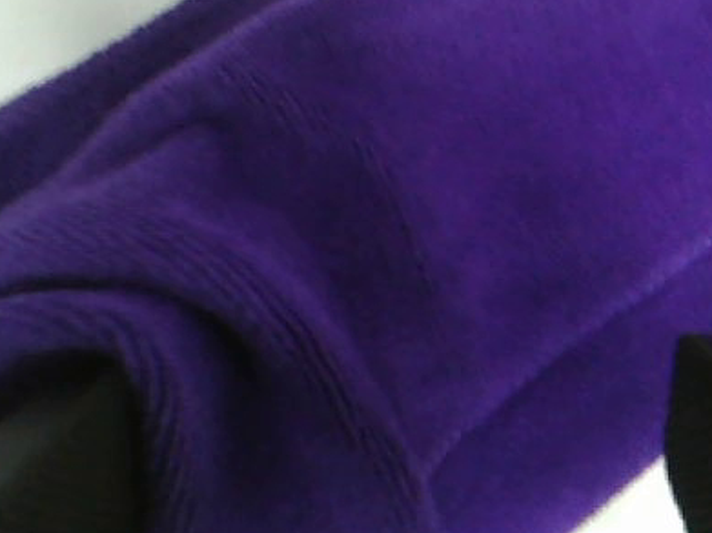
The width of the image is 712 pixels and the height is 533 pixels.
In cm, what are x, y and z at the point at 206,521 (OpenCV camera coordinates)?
(-1.7, 2.9, 11.1)

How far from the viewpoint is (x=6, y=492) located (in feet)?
0.28

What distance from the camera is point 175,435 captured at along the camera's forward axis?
0.11m

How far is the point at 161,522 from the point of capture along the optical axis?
0.11m

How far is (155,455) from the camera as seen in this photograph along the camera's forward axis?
10.9 cm

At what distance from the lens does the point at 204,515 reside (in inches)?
4.36

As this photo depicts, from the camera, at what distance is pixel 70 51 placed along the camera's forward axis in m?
0.17

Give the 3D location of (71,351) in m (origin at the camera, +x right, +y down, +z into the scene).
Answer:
(-0.031, 0.009, 0.104)

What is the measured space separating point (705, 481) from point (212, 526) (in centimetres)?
5.9

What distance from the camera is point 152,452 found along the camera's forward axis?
117mm

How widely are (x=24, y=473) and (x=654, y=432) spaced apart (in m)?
0.12

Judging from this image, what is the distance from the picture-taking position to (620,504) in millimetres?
195

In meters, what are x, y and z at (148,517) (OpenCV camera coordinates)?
(-0.026, 0.031, 0.119)

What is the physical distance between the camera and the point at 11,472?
8.9cm
